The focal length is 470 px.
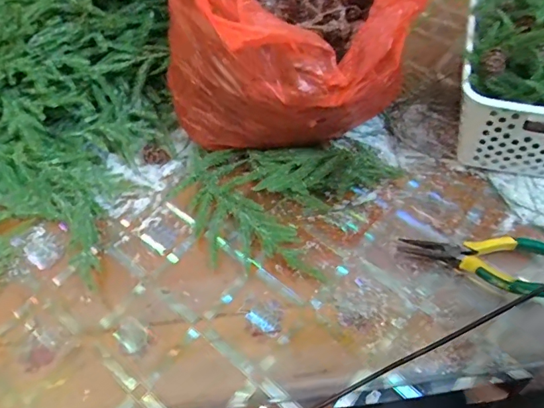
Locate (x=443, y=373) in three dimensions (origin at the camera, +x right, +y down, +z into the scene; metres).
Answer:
(0.165, 0.162, 0.428)

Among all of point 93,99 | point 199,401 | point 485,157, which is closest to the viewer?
point 199,401

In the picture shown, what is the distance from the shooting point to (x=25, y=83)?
0.632 meters

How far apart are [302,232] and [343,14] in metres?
0.259

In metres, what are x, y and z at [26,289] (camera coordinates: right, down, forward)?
(-0.263, 0.094, 0.533)

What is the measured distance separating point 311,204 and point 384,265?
0.119m

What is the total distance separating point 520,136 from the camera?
0.504 metres

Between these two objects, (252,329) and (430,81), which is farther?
(430,81)

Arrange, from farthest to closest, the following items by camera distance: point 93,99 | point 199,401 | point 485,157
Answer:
point 93,99 → point 485,157 → point 199,401

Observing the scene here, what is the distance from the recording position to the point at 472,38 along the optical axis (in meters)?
0.539

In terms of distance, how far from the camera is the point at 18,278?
1.780ft

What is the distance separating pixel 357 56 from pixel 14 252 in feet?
1.422

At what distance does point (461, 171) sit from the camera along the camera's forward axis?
576 millimetres

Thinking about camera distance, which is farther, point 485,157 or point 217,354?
point 485,157

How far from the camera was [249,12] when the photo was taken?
440 mm

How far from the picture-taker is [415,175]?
57.4cm

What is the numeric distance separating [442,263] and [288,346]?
18.9cm

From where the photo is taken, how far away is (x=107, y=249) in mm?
554

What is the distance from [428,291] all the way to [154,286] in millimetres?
295

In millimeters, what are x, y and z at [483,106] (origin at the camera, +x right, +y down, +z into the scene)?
(222, -102, 486)

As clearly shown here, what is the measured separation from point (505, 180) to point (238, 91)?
33.4 cm

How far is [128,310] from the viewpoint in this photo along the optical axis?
1.666 ft
